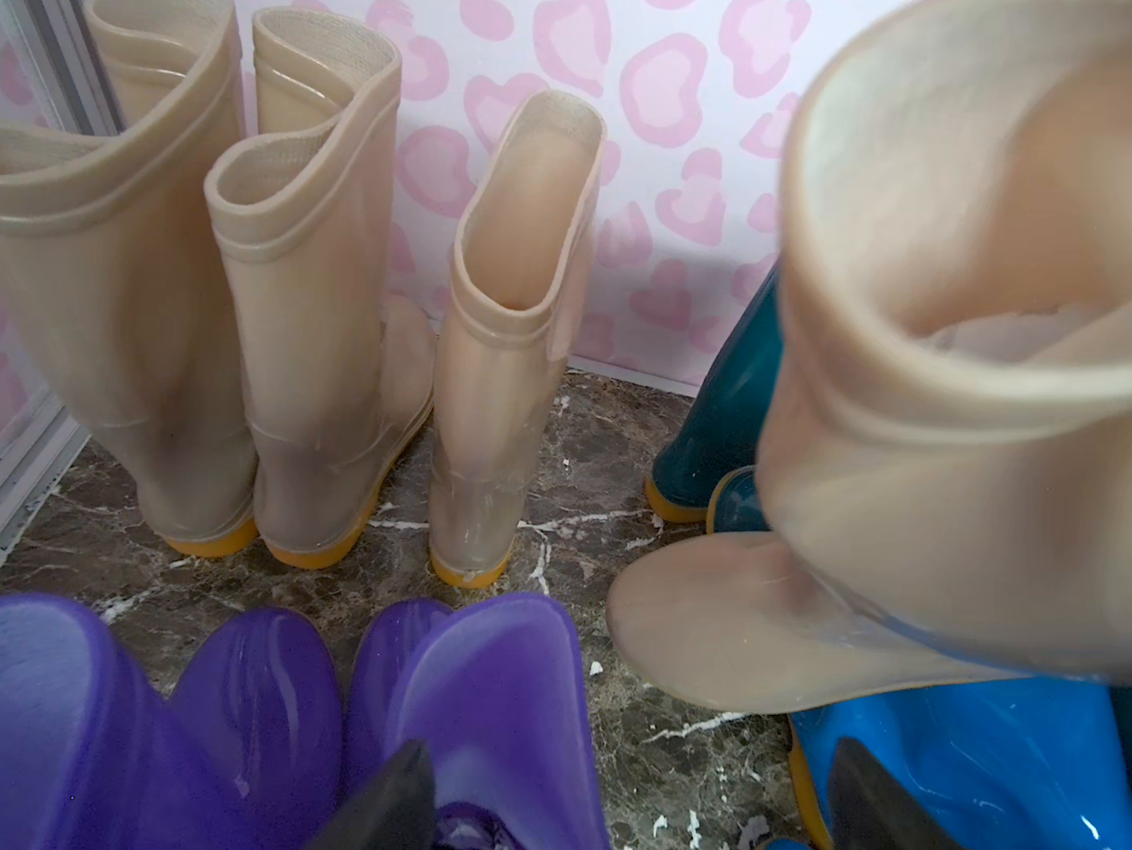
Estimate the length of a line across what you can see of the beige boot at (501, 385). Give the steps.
Actual span: about 29.2 cm
Endpoints: (470, 587), (548, 92)
Apparent span = sqrt((548 - 470)^2 + (587 - 92)^2) = 501 px
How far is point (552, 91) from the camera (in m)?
0.276
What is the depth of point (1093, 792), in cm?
23.5
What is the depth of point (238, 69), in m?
0.214
